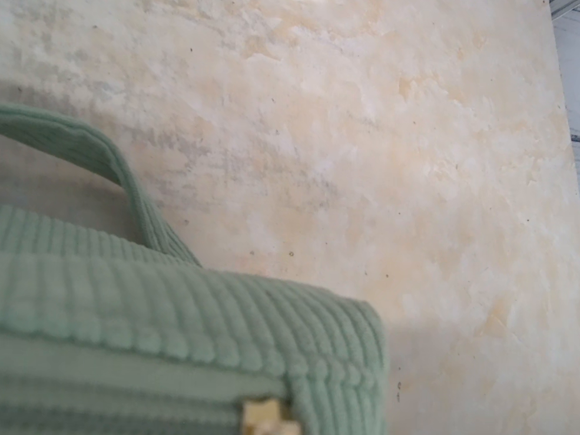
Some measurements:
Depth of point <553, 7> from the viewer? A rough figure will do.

59 centimetres

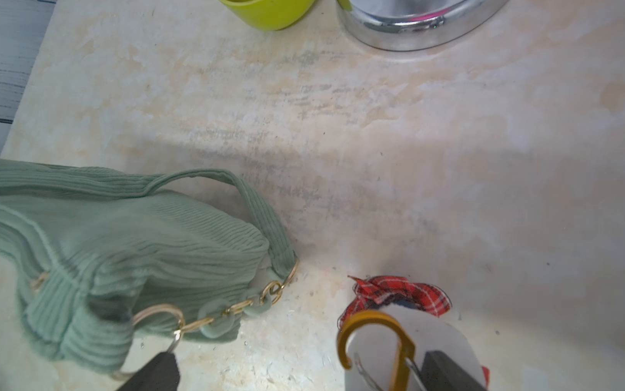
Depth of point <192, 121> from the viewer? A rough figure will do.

28 centimetres

